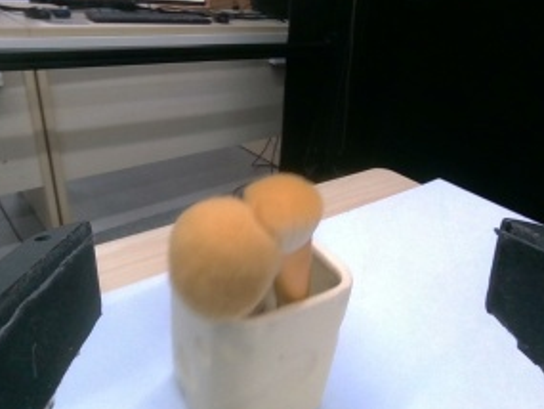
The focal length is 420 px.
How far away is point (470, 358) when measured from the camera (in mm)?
326

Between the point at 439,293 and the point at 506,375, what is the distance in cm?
9.1

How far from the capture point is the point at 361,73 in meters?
1.371

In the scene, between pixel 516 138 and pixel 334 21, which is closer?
pixel 516 138

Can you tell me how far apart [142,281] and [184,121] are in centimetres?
131.0

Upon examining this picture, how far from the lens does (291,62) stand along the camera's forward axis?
1296 millimetres

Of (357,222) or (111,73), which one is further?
(111,73)

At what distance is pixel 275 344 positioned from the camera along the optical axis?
7.79 inches

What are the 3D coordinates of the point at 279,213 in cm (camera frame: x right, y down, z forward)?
(0.3, 0.3, 15.5)

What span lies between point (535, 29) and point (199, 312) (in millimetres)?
1025

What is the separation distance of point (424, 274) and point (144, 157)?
131.8cm

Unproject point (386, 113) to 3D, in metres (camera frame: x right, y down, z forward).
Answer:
(0.360, -0.287, 1.328)

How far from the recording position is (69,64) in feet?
2.859

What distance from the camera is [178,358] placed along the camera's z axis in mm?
255

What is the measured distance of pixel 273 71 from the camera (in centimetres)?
176.4

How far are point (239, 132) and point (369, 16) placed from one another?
0.728 metres

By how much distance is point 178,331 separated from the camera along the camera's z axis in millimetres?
242

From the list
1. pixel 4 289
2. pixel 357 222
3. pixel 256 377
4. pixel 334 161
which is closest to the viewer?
pixel 4 289

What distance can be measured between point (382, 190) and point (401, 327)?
0.303m

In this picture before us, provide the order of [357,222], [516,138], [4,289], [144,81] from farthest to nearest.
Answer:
[144,81]
[516,138]
[357,222]
[4,289]

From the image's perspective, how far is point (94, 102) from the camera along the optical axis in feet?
4.339

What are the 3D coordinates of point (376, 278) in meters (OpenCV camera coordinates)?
(0.100, 0.071, 0.403)

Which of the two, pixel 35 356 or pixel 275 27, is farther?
pixel 275 27
